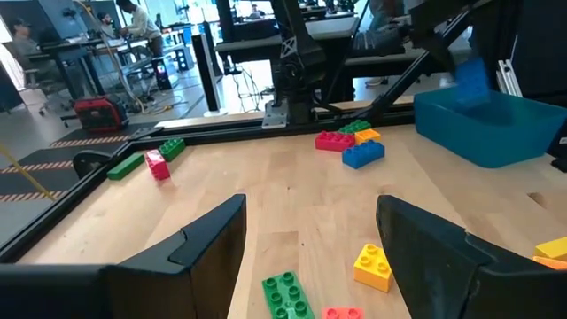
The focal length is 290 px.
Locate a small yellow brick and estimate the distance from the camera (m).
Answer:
(374, 265), 0.261 m

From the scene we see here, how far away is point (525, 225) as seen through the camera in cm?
30.6

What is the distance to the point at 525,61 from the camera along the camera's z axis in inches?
21.59

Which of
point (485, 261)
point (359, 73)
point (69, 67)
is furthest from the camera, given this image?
point (69, 67)

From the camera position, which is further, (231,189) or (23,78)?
(23,78)

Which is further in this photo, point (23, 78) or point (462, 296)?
point (23, 78)

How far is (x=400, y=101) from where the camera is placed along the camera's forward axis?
642 millimetres

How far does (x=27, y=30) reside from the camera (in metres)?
3.35

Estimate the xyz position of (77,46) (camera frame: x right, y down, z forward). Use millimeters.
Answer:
(-2567, -1428, 3499)

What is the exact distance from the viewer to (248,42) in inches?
36.34

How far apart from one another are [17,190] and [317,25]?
9.247ft

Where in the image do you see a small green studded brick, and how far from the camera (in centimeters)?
(287, 295), 24.5 centimeters

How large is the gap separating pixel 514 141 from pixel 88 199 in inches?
25.16

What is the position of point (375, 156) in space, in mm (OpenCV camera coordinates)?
(143, -10, 460)

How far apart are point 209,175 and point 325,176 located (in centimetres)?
19.5

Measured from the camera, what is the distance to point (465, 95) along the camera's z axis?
0.36m

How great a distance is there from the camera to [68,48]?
3457 mm

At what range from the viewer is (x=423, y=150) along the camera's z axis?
1.552ft

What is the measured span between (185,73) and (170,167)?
5315 mm
